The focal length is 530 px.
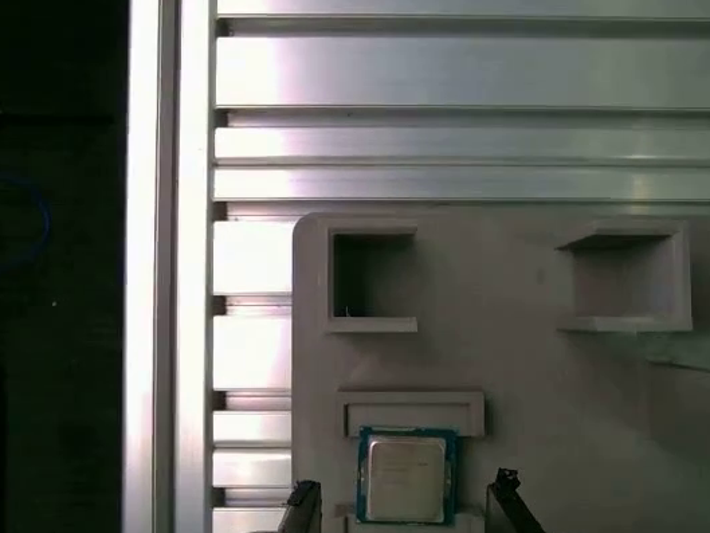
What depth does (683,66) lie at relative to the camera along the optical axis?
0.752ft

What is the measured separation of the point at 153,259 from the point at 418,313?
4.47 inches

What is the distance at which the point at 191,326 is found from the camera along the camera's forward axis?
0.226m

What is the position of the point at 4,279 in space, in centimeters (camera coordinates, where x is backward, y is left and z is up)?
(-110.6, 71.9, -2.8)

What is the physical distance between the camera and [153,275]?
0.227m

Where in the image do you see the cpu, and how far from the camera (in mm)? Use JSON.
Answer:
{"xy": [407, 475], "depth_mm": 197}

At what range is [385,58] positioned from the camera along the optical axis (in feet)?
0.765

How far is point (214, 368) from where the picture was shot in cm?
22.5

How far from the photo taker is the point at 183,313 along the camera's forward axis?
0.227 meters

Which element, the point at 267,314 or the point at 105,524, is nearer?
the point at 267,314

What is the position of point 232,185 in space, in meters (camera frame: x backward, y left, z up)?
(-0.232, 0.052, 0.034)

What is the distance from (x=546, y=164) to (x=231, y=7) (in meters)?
0.153

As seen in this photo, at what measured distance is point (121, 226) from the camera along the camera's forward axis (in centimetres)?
110.8

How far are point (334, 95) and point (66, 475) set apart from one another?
1127 millimetres

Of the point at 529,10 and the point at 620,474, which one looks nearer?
the point at 620,474

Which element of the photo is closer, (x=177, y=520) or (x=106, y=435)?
(x=177, y=520)

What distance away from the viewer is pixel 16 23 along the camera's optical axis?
45.11 inches

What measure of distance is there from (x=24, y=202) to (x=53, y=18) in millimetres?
389
